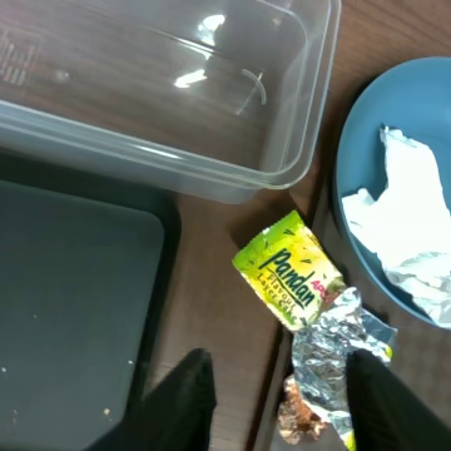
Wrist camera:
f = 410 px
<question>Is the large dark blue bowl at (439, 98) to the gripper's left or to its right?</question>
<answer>right</answer>
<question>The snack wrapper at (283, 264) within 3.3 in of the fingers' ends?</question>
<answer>no</answer>
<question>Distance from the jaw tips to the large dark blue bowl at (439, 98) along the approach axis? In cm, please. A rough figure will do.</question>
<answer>27 cm.</answer>
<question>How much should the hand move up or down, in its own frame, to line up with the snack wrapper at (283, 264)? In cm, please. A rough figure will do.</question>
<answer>7 cm down.</answer>
